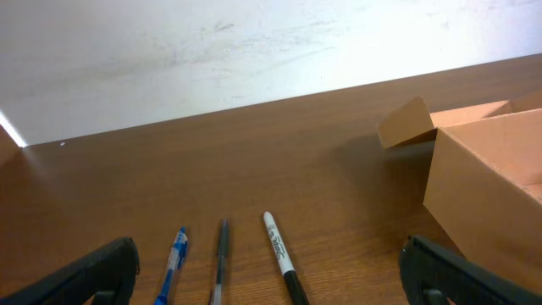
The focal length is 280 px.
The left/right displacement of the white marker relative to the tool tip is 2 centimeters to the right.
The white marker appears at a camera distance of 25 centimeters.
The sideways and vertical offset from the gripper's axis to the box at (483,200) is 17 centimeters to the right and 6 centimeters down.
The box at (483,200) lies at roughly 22 centimeters from the camera.
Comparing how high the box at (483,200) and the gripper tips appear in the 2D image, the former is higher.
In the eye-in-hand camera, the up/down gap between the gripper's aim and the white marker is 15 centimeters down.
